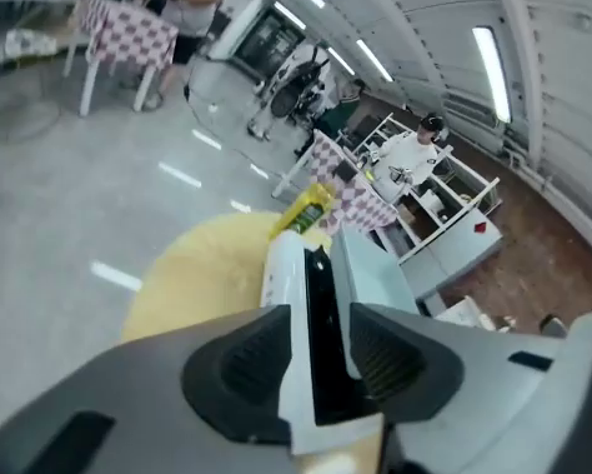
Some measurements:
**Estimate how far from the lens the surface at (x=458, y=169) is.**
2.20 m.

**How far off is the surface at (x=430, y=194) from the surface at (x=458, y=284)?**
1.43 m.

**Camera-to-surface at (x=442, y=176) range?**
2.67 m.

